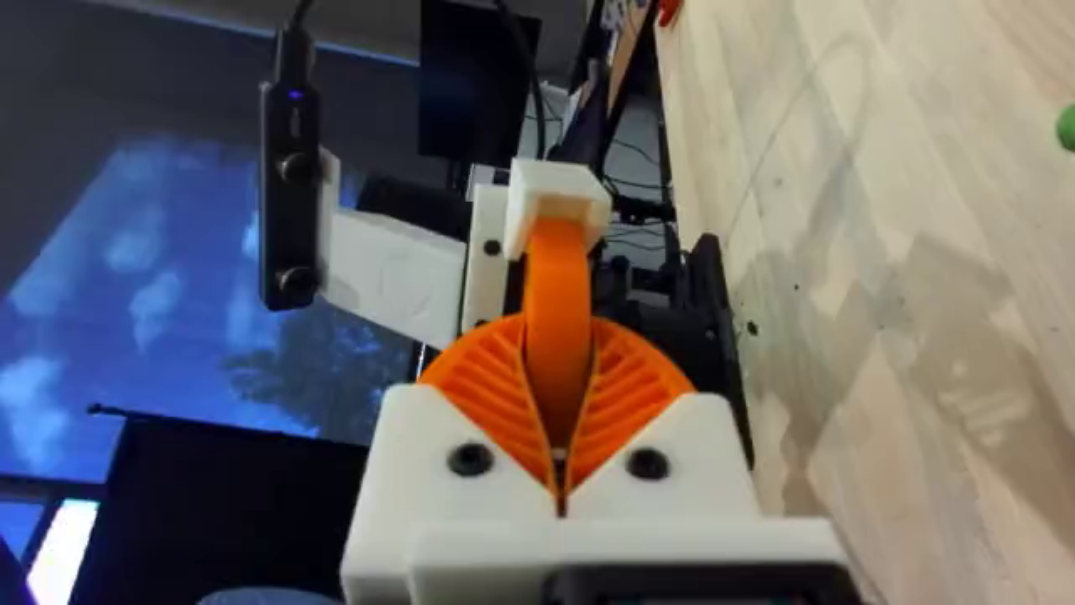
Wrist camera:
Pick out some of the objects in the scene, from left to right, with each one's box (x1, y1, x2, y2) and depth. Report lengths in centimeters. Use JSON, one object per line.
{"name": "large blue screen", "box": [0, 133, 410, 481], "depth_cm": 245.5}
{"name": "black monitor", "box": [71, 417, 368, 605], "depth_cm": 141.5}
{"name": "black monitor", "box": [420, 0, 541, 168], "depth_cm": 190.3}

